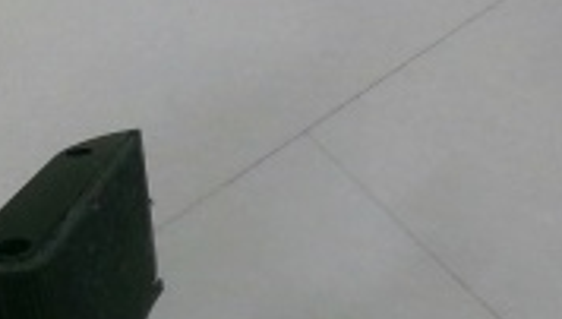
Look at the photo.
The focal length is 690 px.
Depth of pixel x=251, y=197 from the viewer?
Pixel x=251, y=197 sits about 152 mm away.

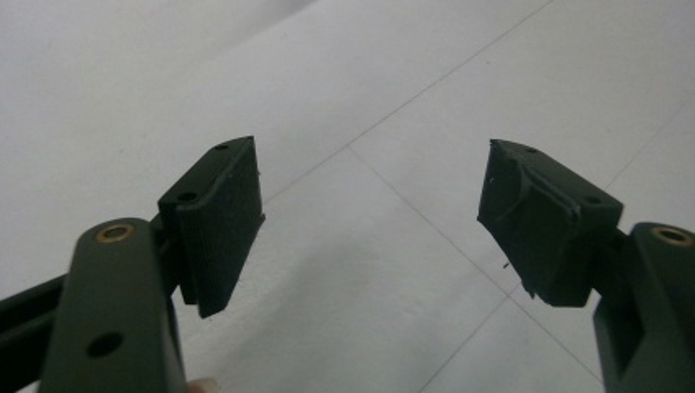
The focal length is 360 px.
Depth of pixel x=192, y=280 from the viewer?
Pixel x=192, y=280 sits about 80 mm away.

